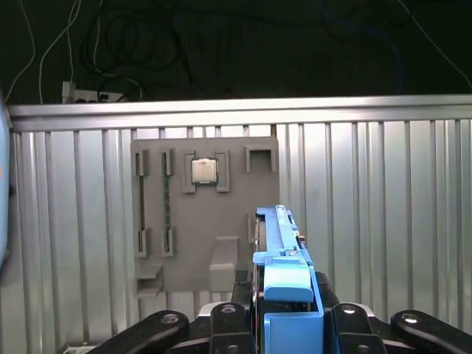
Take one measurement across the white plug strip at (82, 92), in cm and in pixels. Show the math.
Real span ≈ 19.5 cm
Edges: (62, 92), (118, 92)
Apparent span = 118 - 62 = 56 px
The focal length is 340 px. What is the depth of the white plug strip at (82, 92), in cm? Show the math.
Depth = focal length · real span / apparent span = 340 · 19.5 / 56 = 118.4 cm
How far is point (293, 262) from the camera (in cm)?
13.7
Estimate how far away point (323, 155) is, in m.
0.499
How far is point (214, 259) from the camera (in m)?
0.374
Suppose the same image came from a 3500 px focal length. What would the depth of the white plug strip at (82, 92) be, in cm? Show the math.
Depth = focal length · real span / apparent span = 3500 · 19.5 / 56 = 1218.8 cm
